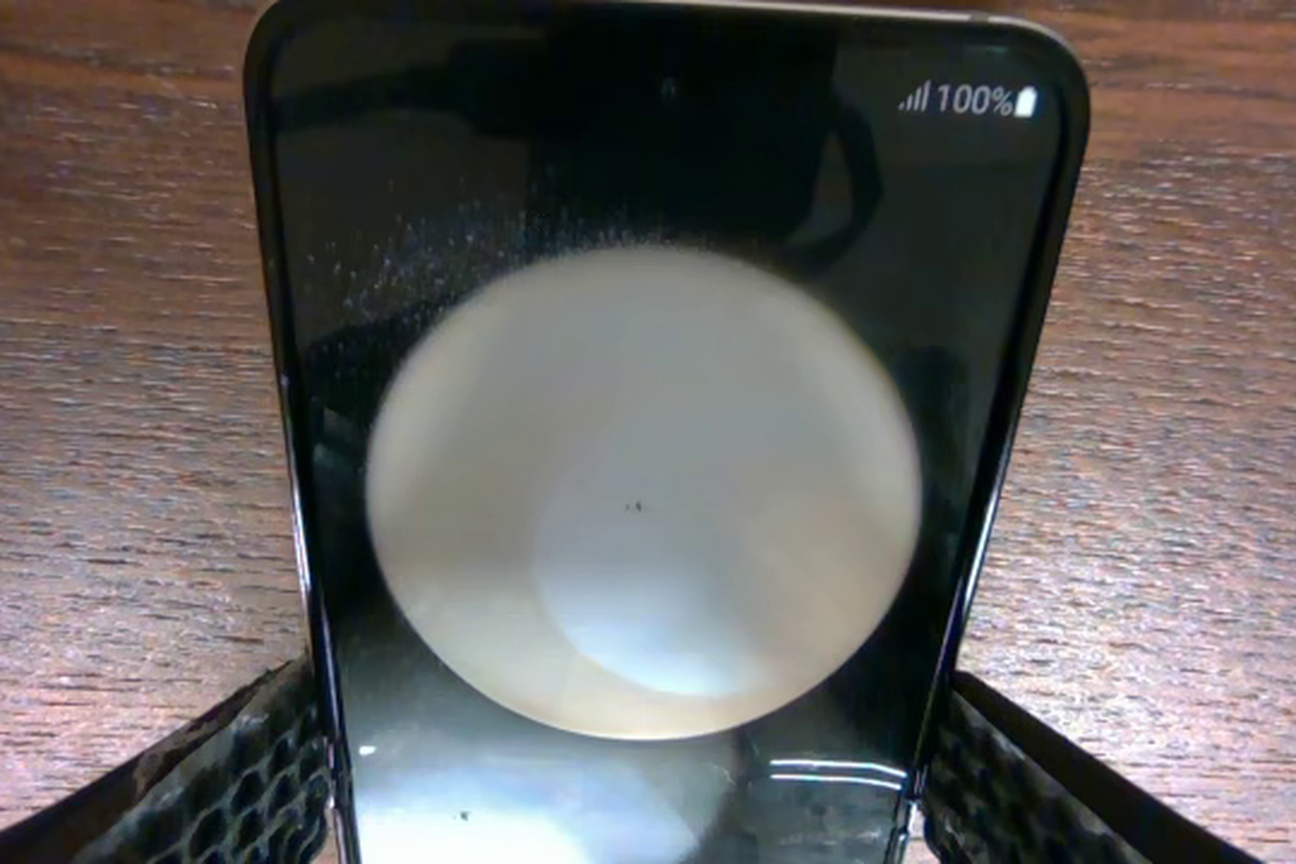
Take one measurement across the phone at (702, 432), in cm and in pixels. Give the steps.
Actual span ~ 7.2 cm
Opposite edges: (286, 432), (1011, 432)
Span in pixels = 1011 - 286 = 725 px
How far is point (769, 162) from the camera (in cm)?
6.5
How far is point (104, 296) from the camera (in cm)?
8.0
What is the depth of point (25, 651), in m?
0.096
